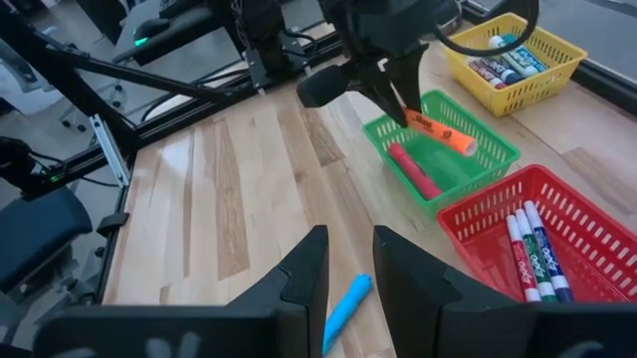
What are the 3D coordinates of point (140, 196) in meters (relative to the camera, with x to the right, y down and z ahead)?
(-0.330, 0.029, 0.589)

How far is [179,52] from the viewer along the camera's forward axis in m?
1.773

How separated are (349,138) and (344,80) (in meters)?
0.195

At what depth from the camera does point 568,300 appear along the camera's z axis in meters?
0.266

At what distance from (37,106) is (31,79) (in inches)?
29.06

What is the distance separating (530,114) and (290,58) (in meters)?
0.456

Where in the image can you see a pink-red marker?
[412,171]

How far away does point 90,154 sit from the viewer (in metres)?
0.715

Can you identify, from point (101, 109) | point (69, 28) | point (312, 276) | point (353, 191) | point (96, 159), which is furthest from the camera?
point (69, 28)

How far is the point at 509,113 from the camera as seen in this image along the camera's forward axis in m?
0.428

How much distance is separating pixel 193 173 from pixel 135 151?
0.715 feet

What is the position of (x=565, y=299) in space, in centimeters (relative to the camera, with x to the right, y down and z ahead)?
(20.5, 10.0, 26.6)

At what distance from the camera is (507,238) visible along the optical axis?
1.067 ft

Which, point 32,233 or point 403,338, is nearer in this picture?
point 403,338

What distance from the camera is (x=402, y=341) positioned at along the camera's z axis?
0.078 meters

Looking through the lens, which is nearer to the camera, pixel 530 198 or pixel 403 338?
pixel 403 338

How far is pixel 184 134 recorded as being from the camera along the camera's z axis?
0.681m

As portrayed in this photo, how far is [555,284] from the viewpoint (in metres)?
0.275
